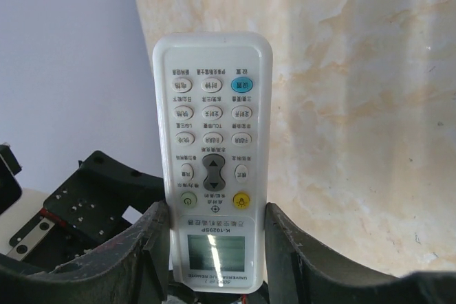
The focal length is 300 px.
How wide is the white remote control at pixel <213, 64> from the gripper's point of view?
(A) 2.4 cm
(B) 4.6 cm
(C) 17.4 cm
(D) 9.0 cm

(B)

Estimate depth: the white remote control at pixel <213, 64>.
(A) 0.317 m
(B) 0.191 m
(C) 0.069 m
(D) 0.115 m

(D)

